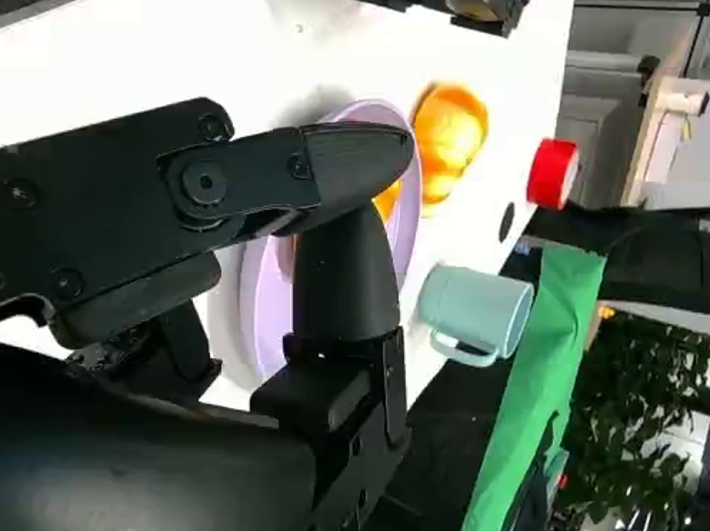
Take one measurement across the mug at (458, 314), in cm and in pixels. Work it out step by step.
Real size ≈ 10.9 cm
Edges: (419, 306), (523, 329)
Apparent size = √((523 - 419)² + (329 - 306)²) = 107 px
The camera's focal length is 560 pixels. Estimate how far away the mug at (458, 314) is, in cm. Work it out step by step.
Depth = focal length · real size / apparent size = 560 · 10.9 / 107 = 57.0 cm
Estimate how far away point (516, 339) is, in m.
0.57
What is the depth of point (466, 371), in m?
1.03
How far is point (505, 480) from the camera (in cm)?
93.9
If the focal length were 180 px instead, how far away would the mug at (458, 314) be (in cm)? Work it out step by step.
Depth = focal length · real size / apparent size = 180 · 10.9 / 107 = 18.3 cm
